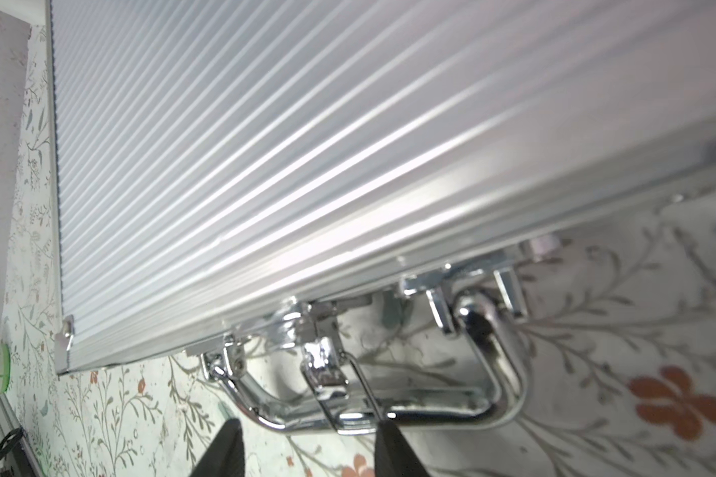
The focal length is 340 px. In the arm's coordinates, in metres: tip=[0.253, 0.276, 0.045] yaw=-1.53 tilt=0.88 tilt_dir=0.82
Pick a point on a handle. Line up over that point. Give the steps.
Handle: at (445, 404)
Spot straight below the gripper: (357, 418)
Gap right in the image: about 0.026 m
Gap up in the image: about 0.008 m
Image right, in the arm's axes = (cos(yaw), sin(yaw)) = (cos(-1.53), sin(-1.53)) = (0.041, -0.999)
Image up, in the arm's axes = (-sin(yaw), cos(yaw)) = (0.999, 0.041)
Move = gap right * image right + gap up * image up = 0.026 * (0.041, -0.999) + 0.008 * (0.999, 0.041) = (0.009, -0.026) m
Goal = tip + move = (0.253, 0.276) + (0.009, -0.026) = (0.262, 0.250) m
Length of the move = sqrt(0.009^2 + (-0.026)^2) = 0.028 m
Already lined up (within 0.02 m)? 0.028 >= 0.02, so no
